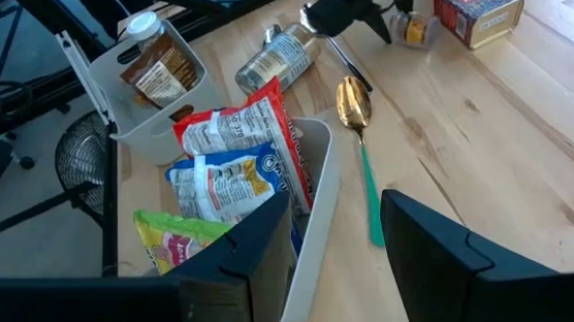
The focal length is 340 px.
Q1. Relative to where the hand is now, is the green handle seen at (x=372, y=200) left or right? Use a full sentence.
A1. Relative to my fingers, the green handle seen at (x=372, y=200) is on my right.

Q2. Along the direction of approach, how far does the green handle seen at (x=372, y=200) lie ahead of the tips? Use a full sentence.
A2. Counting only the direction the gripper points, the green handle seen at (x=372, y=200) is ahead of the jaw tips by 212 mm.

